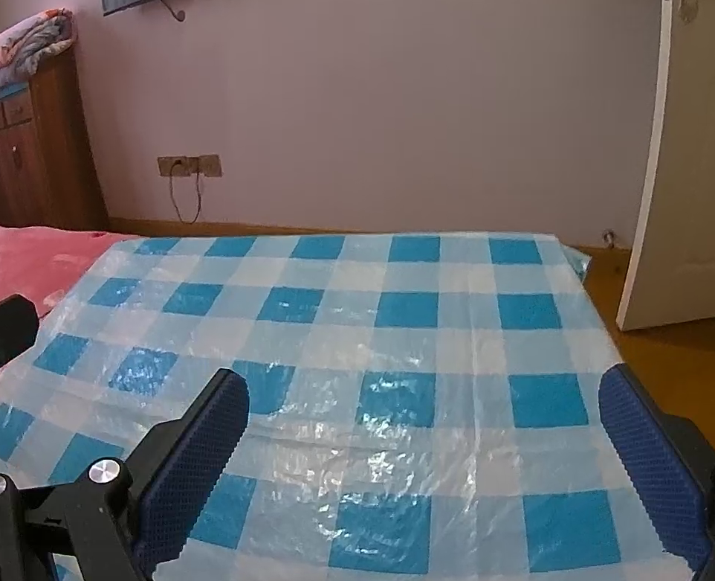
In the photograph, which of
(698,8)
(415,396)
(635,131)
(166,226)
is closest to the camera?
(415,396)

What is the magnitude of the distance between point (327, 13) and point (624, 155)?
3.538 feet

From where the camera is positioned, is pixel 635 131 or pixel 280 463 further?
pixel 635 131

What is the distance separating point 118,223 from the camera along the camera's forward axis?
2.11m

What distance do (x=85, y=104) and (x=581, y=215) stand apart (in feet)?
7.32

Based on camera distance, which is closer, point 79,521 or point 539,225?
point 79,521

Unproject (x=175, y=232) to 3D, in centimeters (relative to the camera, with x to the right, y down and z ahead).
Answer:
(-85.2, -24.9, 199.7)

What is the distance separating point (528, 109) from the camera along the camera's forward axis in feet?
4.18

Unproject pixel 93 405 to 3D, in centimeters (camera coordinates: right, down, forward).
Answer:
(-23.3, 10.3, 34.4)

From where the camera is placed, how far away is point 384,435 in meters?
0.31

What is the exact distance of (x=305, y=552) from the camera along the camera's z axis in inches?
9.48

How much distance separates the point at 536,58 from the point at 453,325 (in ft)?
3.76

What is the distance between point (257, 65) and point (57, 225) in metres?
1.26

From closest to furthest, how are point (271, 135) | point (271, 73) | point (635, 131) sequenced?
1. point (635, 131)
2. point (271, 73)
3. point (271, 135)

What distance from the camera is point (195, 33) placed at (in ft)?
4.76

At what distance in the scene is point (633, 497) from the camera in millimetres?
234

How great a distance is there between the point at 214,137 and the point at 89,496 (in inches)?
71.37

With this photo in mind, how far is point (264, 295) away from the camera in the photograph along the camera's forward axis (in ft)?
1.53

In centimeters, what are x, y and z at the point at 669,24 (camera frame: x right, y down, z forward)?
(66.6, -57.7, 70.2)

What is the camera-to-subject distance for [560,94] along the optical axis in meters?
1.21

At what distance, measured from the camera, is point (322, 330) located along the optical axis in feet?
1.36

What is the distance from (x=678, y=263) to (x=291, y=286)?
1.09 m

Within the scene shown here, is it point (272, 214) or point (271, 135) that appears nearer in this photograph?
point (271, 135)
